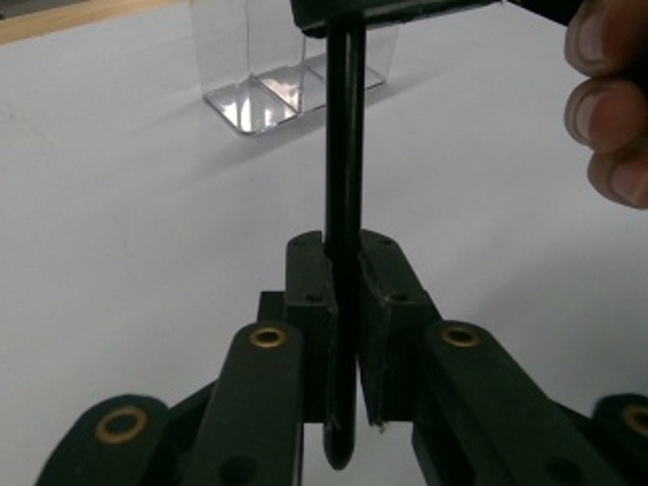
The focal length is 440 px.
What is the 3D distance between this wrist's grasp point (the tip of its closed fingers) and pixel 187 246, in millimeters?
123

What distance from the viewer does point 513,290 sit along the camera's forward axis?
21.7 cm

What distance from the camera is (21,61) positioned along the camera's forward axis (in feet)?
1.004

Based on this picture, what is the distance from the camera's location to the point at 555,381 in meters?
0.190

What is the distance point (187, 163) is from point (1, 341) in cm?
13.1

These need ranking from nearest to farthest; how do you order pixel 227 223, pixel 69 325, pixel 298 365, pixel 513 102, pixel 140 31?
pixel 298 365 → pixel 69 325 → pixel 227 223 → pixel 513 102 → pixel 140 31

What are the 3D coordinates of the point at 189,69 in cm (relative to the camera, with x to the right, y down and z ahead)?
(-10.0, -12.8, 31.7)

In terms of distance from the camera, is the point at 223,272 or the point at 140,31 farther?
the point at 140,31

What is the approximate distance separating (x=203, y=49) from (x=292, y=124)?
0.071 metres

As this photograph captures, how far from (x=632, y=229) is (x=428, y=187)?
113 millimetres

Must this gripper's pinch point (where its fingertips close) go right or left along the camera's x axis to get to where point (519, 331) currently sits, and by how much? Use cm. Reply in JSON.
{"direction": "right", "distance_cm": 8.6}

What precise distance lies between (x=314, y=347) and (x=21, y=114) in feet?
0.960

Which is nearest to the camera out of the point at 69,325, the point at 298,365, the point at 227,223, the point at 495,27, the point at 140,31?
the point at 298,365

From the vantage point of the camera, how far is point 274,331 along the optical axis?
7.1 centimetres

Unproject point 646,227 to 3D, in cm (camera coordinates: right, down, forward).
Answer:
(17.8, -0.8, 25.4)

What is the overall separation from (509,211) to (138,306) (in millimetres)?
201

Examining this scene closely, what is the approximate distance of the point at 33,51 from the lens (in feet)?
1.038

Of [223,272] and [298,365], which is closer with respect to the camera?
[298,365]

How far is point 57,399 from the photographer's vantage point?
0.534ft

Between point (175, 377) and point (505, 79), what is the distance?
317 millimetres

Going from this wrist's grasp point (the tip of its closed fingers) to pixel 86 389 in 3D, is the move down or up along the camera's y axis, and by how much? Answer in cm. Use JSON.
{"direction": "down", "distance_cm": 5.0}

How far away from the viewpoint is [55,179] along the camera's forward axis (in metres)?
0.236

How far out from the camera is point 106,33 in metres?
0.341

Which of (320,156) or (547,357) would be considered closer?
(547,357)

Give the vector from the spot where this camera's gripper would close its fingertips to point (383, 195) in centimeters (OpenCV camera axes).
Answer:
(3.1, -3.4, 13.7)

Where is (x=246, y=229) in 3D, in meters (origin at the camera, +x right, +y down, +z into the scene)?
(-0.041, -0.007, 0.226)

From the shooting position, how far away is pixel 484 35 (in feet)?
1.280
